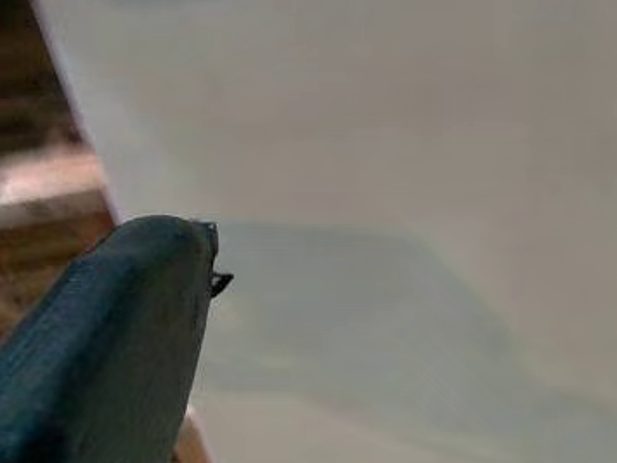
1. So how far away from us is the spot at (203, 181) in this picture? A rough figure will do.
Around 13 inches
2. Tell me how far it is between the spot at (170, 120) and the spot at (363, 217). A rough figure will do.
Around 4 inches
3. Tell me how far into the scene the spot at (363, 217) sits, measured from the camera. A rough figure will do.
Around 15 inches
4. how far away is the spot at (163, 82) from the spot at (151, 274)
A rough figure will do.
Around 9 inches
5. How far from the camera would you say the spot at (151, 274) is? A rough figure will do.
Around 3 inches
